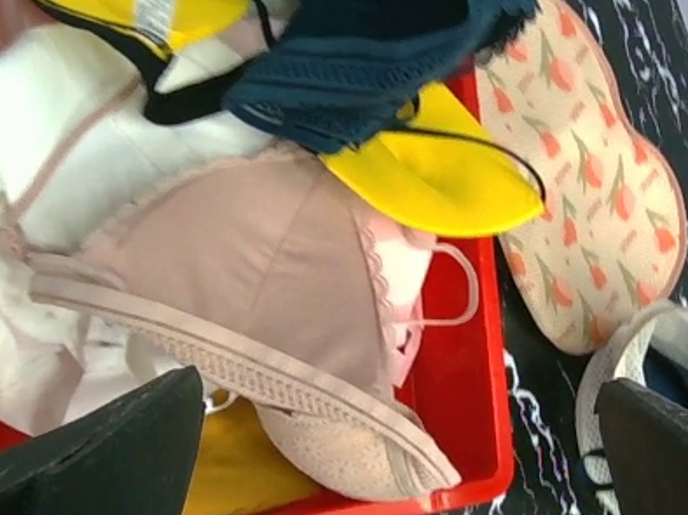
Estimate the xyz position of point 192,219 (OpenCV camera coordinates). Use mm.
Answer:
(-69, -17, 327)

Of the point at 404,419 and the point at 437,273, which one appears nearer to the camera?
the point at 404,419

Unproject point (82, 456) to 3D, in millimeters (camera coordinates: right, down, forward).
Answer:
(-36, 28, 96)

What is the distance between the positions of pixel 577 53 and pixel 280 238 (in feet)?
1.139

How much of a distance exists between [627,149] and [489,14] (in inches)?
12.43

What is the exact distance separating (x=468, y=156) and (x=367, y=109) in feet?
0.333

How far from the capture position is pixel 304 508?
1.122 feet

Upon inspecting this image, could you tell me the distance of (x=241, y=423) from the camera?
1.224 feet

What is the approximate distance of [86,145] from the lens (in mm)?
321

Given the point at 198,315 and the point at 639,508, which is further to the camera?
the point at 198,315

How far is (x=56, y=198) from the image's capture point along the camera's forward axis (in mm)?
311

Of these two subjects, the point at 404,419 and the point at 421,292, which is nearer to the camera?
the point at 404,419

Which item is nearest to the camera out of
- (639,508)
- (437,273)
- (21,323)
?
(639,508)

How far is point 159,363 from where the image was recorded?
323 mm

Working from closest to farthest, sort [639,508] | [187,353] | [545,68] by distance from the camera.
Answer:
[639,508] → [187,353] → [545,68]

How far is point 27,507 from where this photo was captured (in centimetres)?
8.2

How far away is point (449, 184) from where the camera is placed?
0.396 metres

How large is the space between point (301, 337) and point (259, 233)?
57 millimetres

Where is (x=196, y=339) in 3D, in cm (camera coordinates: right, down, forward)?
(-6.1, 3.5, 29.3)

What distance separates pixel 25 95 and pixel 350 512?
242mm

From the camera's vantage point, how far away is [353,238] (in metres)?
0.363

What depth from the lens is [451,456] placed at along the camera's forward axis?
0.425m

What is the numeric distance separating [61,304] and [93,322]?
5.5cm
